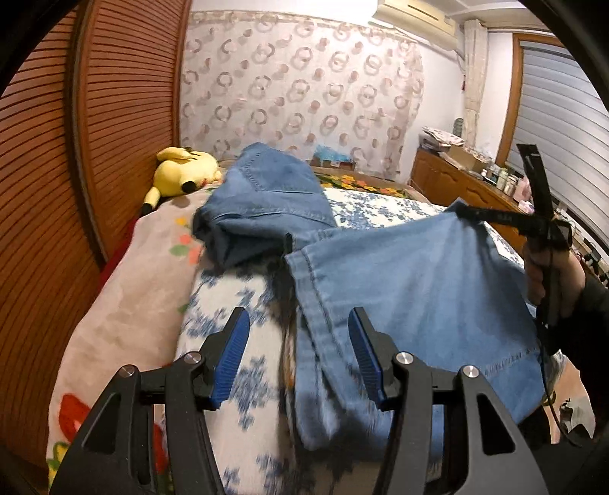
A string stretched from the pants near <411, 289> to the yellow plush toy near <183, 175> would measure 33.6 inches.
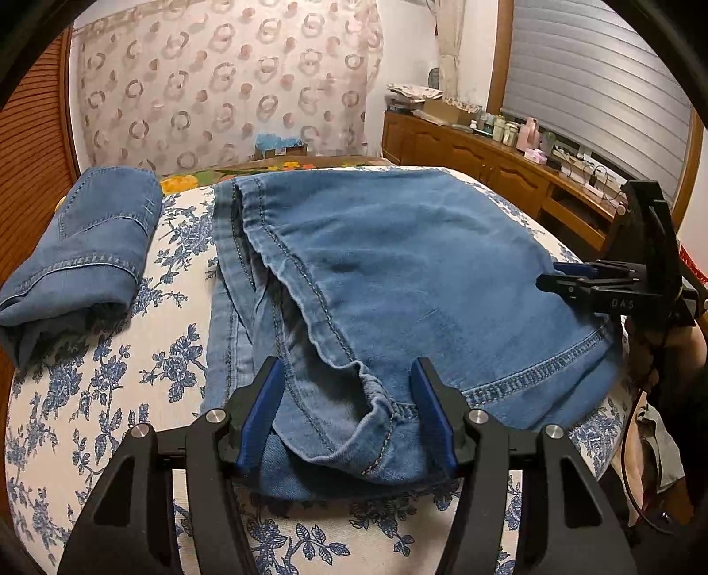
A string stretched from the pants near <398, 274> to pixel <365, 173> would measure 5.5 inches.
